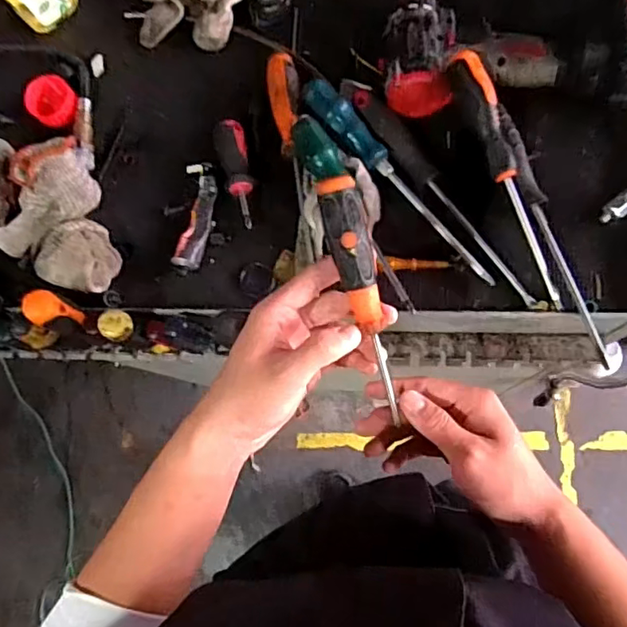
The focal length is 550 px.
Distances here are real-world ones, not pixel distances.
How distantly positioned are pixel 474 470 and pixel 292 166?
333mm

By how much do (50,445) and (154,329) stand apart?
122.9cm

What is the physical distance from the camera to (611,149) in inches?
19.34

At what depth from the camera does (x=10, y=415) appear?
5.332 feet

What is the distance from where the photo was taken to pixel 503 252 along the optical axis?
492mm

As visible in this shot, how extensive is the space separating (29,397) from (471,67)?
4.756ft

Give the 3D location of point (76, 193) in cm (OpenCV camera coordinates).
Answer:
(-21.1, -10.4, 53.0)

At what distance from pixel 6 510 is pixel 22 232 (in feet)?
4.656

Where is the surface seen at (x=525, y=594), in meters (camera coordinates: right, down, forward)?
(0.123, 0.163, 0.293)

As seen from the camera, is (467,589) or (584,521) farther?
(584,521)

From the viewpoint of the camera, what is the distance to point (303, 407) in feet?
4.854

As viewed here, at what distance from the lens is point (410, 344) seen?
1.818 ft

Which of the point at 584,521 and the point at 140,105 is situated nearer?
the point at 584,521

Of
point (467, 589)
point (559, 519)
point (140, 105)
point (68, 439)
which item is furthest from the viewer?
point (68, 439)

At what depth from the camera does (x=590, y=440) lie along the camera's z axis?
133.5 centimetres

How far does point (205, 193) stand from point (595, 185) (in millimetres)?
365

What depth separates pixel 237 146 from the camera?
0.545m

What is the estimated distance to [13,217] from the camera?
54.3 centimetres

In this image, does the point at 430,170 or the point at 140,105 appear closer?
the point at 430,170

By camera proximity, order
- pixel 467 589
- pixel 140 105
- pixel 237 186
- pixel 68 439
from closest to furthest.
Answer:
1. pixel 467 589
2. pixel 237 186
3. pixel 140 105
4. pixel 68 439

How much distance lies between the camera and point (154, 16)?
24.24 inches

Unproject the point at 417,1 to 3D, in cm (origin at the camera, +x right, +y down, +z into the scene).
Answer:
(9.5, -27.1, 51.1)

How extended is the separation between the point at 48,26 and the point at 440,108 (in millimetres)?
422
